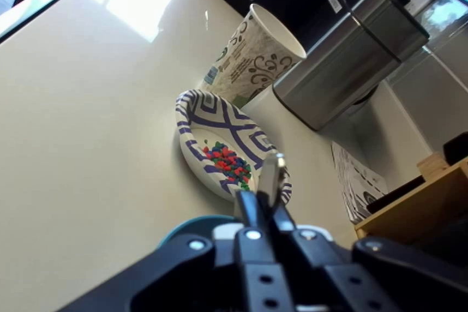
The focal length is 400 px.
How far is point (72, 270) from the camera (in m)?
0.239
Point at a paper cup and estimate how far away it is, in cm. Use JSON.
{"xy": [263, 50], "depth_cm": 43.8}
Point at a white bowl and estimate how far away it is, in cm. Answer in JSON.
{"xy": [213, 121], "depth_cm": 44.5}
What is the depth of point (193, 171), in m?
0.370
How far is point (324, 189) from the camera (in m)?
0.571
